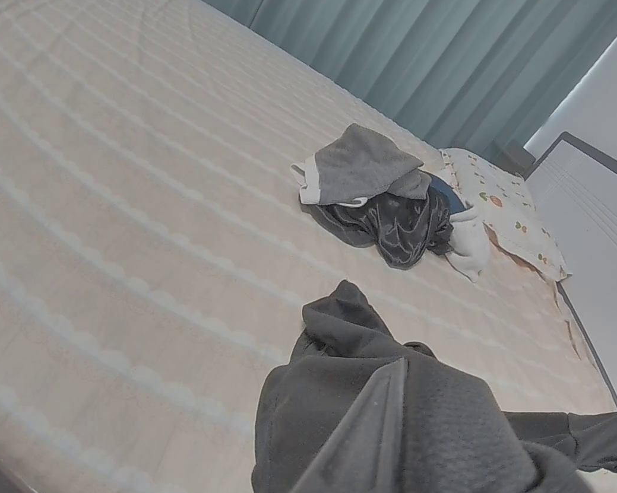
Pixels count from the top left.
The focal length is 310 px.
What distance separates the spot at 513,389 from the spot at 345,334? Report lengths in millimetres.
330
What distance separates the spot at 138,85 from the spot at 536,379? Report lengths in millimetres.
909
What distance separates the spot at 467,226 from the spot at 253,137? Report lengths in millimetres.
461
